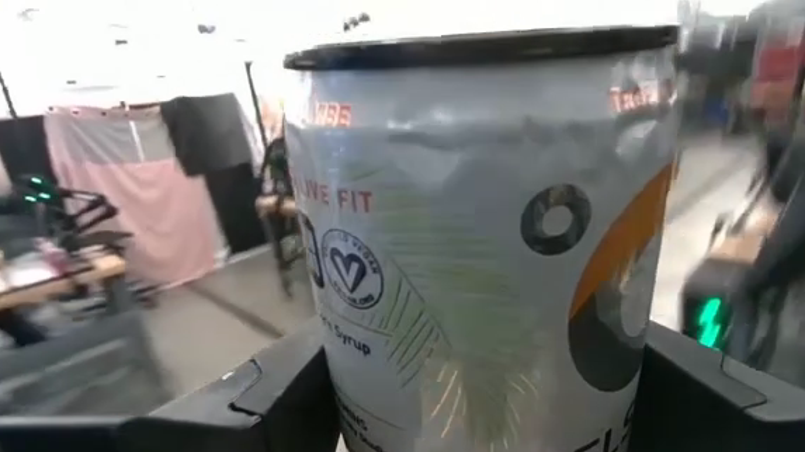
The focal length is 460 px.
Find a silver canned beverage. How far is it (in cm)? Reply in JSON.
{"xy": [471, 256], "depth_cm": 5.9}
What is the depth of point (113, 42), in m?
3.885
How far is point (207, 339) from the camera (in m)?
3.271
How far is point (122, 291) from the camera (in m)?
2.456
